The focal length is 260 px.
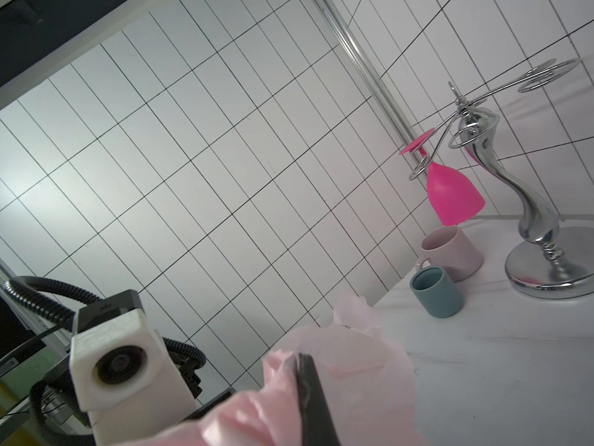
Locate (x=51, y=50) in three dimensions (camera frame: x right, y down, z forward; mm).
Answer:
(-1419, -930, 1479)

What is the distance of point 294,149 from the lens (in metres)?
0.708

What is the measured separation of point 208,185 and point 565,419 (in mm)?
713

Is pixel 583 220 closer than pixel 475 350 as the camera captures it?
No

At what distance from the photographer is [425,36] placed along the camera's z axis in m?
0.553

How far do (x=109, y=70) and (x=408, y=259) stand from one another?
36.38 inches

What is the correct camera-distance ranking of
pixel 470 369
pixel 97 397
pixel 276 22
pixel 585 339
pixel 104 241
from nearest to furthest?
pixel 97 397 < pixel 585 339 < pixel 470 369 < pixel 104 241 < pixel 276 22

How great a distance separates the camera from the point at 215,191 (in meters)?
0.662

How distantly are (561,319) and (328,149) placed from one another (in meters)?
0.568

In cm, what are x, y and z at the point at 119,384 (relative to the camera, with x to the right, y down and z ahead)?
(-8.7, 7.4, 12.5)

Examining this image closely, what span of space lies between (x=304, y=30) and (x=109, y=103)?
21.12 inches

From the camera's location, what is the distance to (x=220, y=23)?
0.667m

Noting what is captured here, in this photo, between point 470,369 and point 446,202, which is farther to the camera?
point 446,202

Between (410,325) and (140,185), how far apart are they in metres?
0.699

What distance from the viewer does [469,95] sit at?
1.804ft

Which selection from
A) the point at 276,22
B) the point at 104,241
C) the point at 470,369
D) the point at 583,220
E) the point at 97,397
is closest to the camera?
the point at 97,397

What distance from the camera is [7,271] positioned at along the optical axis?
563 millimetres

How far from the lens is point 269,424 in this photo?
6.5 centimetres

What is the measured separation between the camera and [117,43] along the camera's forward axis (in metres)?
0.616

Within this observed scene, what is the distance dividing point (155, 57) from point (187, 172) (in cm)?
27.4

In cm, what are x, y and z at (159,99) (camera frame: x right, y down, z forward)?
(-34.0, -28.5, 63.5)

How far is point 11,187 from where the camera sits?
1.866 ft
